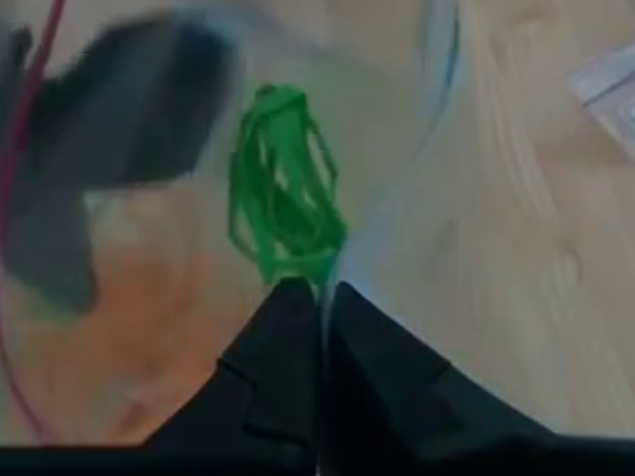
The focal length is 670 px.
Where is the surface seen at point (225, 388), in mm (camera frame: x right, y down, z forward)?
(-10, 15, 69)

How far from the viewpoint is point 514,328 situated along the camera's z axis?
1.103ft

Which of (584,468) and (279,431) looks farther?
(279,431)

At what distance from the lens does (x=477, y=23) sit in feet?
1.32

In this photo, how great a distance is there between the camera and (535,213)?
356mm

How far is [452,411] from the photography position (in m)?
0.07

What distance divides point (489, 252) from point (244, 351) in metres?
0.29

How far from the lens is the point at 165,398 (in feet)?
1.05

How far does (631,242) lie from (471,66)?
12.8cm

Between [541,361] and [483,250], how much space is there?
60 mm

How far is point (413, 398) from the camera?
6.8cm

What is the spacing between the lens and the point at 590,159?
0.36 meters

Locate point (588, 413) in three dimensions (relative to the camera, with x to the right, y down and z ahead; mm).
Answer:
(120, 78, 319)

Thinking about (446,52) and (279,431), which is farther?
(446,52)

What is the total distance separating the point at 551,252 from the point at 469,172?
0.193 ft

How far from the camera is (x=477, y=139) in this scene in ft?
1.23

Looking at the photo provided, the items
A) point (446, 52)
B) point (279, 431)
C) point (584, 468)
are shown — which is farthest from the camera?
point (446, 52)

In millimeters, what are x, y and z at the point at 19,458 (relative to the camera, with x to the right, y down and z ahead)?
(-16, 12, 35)

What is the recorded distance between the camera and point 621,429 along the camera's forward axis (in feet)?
1.04

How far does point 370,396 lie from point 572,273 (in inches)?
11.62

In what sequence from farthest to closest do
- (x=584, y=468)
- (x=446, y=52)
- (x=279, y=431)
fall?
1. (x=446, y=52)
2. (x=279, y=431)
3. (x=584, y=468)

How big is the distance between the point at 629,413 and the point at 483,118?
0.16 metres
